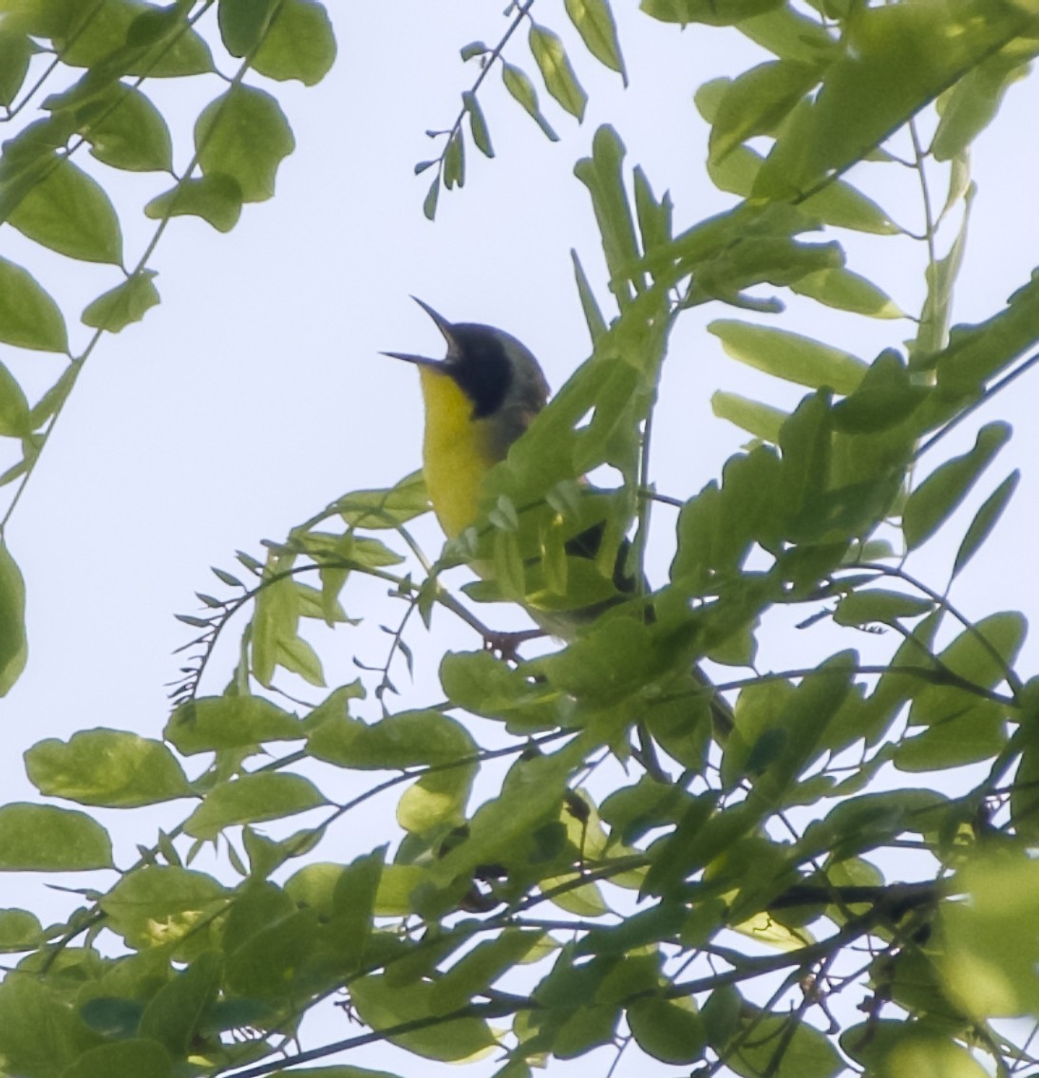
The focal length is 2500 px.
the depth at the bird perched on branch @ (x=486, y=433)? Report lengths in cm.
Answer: 52.9
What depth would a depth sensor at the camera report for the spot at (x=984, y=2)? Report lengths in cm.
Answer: 28.0
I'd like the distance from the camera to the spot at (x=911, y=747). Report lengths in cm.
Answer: 30.1
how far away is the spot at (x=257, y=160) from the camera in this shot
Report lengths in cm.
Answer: 33.0
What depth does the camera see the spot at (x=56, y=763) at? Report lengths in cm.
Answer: 30.3
